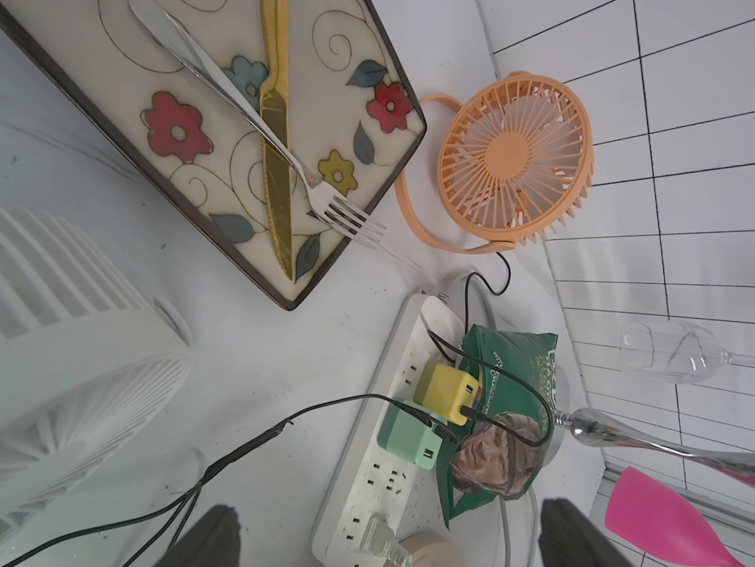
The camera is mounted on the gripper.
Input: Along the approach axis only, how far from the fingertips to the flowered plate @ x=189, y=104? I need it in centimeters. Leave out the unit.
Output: 18.1
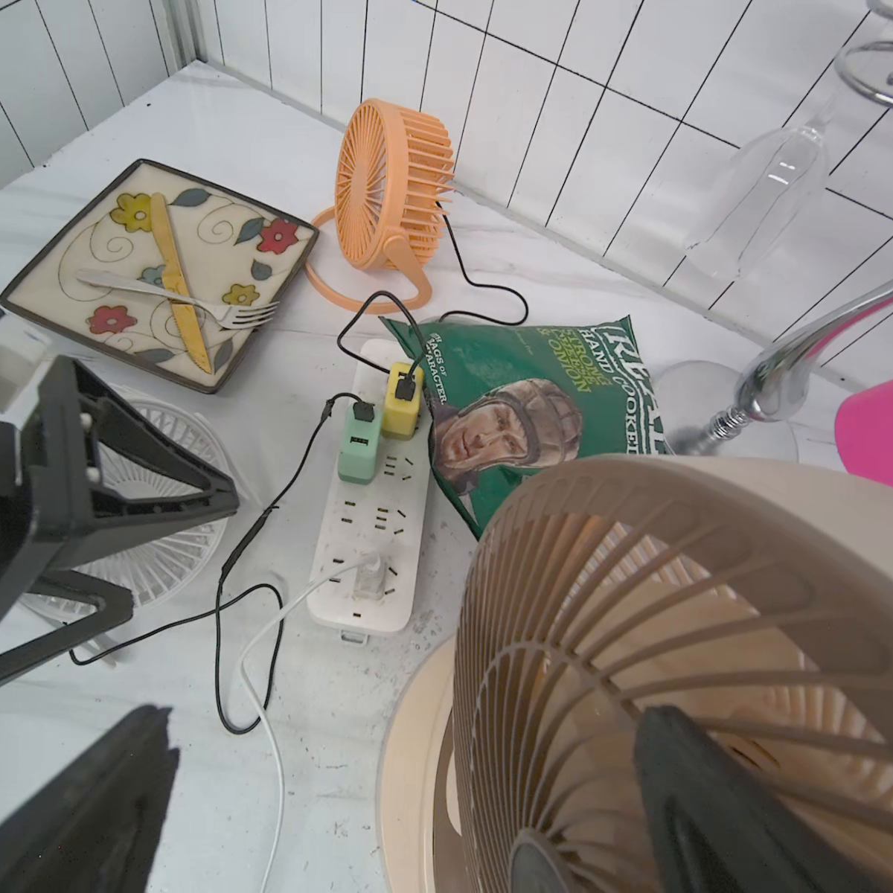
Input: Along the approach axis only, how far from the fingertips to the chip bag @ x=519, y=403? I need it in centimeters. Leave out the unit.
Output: 28.0
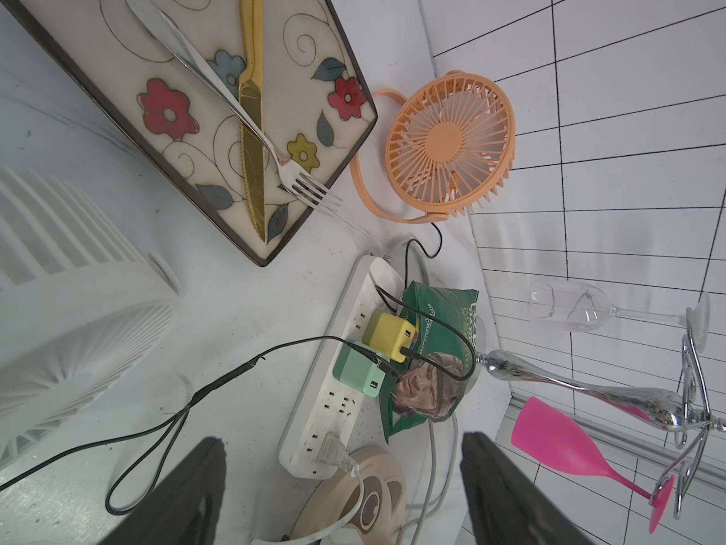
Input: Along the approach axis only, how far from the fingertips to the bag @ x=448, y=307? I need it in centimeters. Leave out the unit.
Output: 25.8
